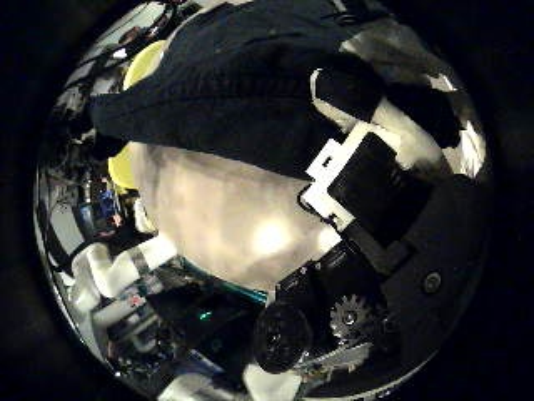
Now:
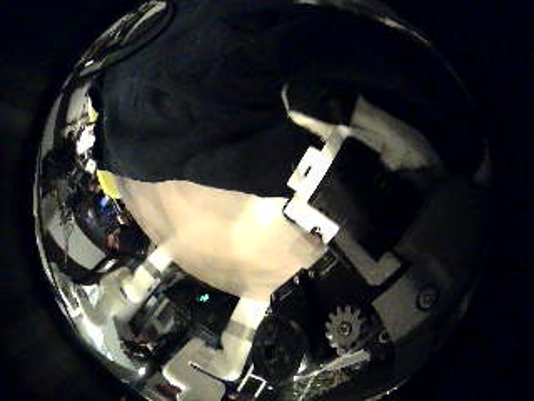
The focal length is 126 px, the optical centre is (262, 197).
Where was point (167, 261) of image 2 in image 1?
[163, 257]
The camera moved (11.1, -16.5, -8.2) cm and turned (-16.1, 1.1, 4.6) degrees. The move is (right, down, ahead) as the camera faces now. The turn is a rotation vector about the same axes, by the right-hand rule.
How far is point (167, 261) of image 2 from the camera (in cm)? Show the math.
Match in image 1: (163, 257)
Lens distortion: too large to triangulate
Depth by eye ≈ 45.1 cm
